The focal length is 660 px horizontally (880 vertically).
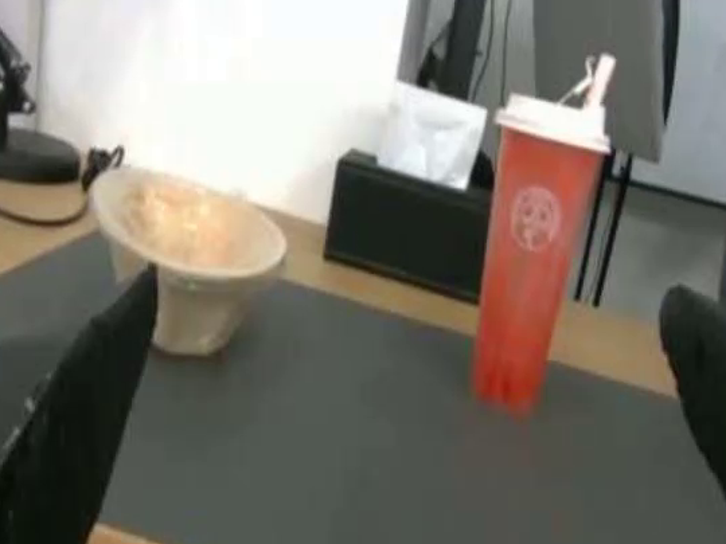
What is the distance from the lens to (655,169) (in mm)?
2819

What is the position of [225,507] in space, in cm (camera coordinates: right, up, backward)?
(-7.4, -9.5, -34.7)

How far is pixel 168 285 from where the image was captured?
0.439m

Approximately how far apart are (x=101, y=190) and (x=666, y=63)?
185.1 centimetres

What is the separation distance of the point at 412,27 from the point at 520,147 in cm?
54.4

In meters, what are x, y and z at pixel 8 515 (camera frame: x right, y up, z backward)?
(-0.043, -0.022, -0.078)

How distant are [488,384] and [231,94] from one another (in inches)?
22.60

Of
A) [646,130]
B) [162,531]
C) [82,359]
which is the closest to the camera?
[82,359]

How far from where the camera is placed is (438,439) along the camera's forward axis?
466mm

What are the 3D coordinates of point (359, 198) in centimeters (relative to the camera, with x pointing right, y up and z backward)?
(-0.4, 6.6, -78.4)

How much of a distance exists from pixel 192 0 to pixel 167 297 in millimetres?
592

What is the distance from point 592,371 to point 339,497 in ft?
1.269

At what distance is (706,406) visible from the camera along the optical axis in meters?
0.114

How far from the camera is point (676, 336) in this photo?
122mm

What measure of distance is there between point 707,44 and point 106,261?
9.094 feet

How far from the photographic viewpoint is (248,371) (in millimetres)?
488

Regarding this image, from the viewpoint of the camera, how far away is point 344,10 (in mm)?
921

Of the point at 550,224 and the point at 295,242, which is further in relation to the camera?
the point at 295,242

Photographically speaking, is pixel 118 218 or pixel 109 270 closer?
pixel 118 218

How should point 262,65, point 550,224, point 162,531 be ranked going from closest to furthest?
point 162,531 → point 550,224 → point 262,65

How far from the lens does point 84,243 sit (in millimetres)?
639

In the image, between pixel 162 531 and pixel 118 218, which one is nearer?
pixel 162 531

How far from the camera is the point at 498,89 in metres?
2.941
